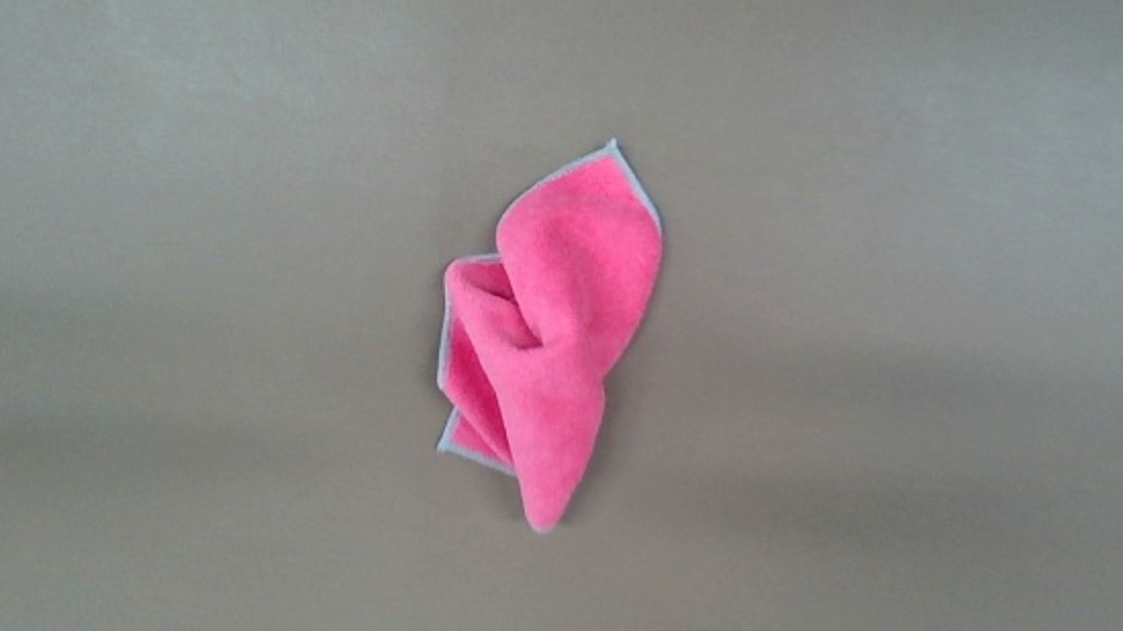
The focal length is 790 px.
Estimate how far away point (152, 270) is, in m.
0.497
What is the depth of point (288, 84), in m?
0.473
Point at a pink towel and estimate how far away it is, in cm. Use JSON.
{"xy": [542, 313], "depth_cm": 45.9}
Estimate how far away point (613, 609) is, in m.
0.554
